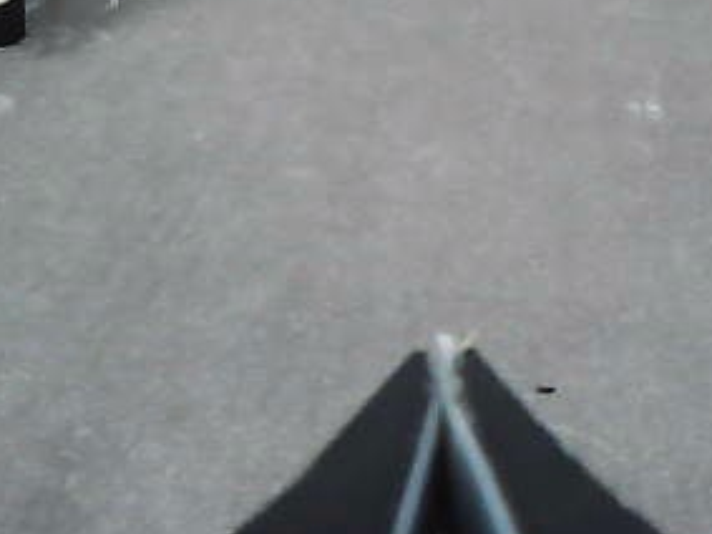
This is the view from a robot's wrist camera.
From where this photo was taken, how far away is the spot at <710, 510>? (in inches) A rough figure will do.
Roughly 10 inches

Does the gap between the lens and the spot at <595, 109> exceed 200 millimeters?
Yes

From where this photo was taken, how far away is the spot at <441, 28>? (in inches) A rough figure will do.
Roughly 17 inches

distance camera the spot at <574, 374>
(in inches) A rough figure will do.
Roughly 12 inches

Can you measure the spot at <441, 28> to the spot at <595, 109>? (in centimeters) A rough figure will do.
Roughly 8 centimeters

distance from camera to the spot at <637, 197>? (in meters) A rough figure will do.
Roughly 0.36 meters

